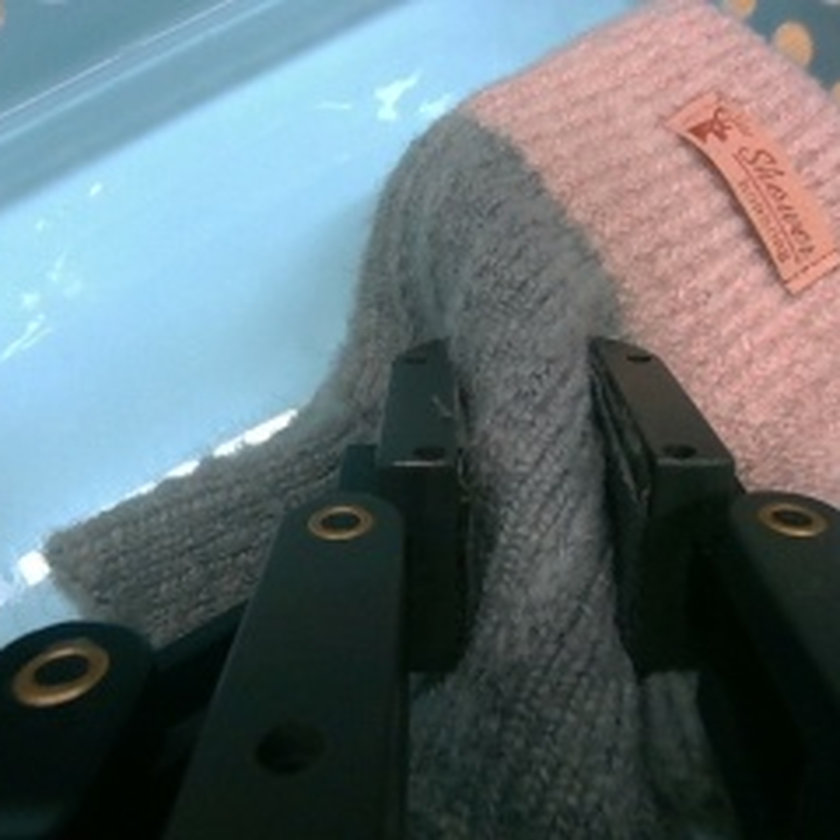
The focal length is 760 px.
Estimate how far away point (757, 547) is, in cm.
6.9
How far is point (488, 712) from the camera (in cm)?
8.6
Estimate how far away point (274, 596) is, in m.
0.064
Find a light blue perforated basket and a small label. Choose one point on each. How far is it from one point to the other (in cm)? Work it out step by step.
Light blue perforated basket: pixel (54, 183), depth ~ 15.3 cm
Small label: pixel (782, 204), depth ~ 13.1 cm
Gap across the image ~ 13.8 cm
Depth gap = 15.3 - 13.1 = 2.2 cm
Distance = sqrt(gap across the image**2 + depth gap**2) = sqrt(13.8**2 + 2.2**2) = 14.0 cm
